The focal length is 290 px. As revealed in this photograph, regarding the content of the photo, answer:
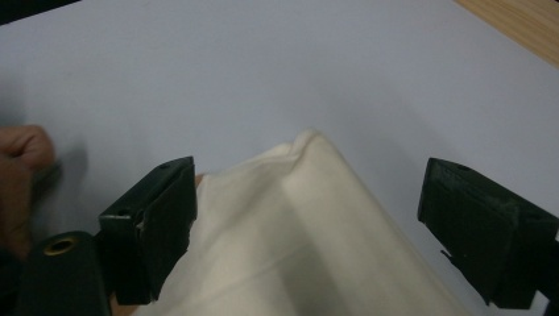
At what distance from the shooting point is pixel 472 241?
0.243 ft

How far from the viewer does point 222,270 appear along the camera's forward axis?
0.146 meters

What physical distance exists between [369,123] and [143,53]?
0.196m

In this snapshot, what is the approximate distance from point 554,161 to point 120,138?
0.268 metres

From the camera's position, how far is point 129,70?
9.21 inches

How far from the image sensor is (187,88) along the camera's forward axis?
217mm

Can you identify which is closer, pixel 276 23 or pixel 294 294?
pixel 294 294

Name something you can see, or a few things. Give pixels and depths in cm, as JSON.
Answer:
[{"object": "cloth", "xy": [310, 257], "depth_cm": 14.6}]

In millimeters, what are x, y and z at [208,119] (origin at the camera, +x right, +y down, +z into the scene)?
(-49, -27, 200)

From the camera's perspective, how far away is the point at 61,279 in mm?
52

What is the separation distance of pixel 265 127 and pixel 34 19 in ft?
0.925

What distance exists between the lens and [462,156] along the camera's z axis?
0.167m

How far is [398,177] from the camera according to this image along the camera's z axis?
16.4 cm

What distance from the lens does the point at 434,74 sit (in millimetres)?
202

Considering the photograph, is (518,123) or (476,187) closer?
(476,187)

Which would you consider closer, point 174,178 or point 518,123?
point 174,178

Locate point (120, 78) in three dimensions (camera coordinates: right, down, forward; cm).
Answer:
(-12.8, -6.4, 23.0)

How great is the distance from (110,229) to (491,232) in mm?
88
